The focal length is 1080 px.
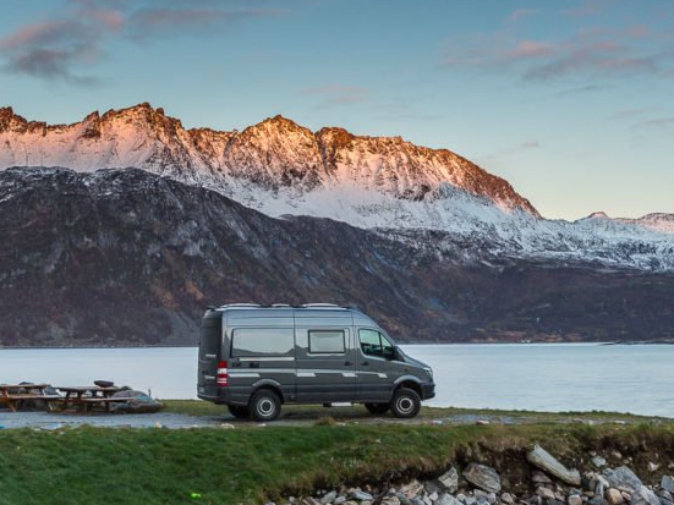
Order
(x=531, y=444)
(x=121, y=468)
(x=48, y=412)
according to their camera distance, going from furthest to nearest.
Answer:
(x=48, y=412), (x=531, y=444), (x=121, y=468)

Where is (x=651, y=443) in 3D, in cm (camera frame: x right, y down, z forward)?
(864, 526, 2973)

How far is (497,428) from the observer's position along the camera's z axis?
29329 mm

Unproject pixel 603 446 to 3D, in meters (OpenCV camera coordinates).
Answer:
(7.26, 5.31, 29.40)

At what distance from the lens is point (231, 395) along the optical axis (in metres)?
31.7

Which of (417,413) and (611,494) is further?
(417,413)

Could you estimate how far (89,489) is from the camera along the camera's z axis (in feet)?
73.8

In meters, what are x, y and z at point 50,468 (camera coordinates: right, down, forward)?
(-6.25, 4.74, 23.27)

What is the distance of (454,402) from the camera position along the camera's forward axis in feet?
224

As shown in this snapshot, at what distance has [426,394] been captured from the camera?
3387 cm

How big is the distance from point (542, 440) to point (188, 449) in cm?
955

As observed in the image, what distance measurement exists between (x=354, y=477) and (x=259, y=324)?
7.22m

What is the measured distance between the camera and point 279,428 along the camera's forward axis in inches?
1128

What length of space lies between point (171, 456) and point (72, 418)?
29.5ft

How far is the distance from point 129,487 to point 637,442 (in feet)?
47.2

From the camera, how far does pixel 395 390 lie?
33254mm

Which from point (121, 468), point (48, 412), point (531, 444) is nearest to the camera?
point (121, 468)

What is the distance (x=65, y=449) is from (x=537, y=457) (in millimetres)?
11983

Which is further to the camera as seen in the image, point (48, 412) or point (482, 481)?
point (48, 412)

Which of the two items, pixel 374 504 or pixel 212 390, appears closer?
pixel 374 504

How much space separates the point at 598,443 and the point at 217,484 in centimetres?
1107

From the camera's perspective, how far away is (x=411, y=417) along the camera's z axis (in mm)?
32929

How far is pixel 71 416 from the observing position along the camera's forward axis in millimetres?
34407
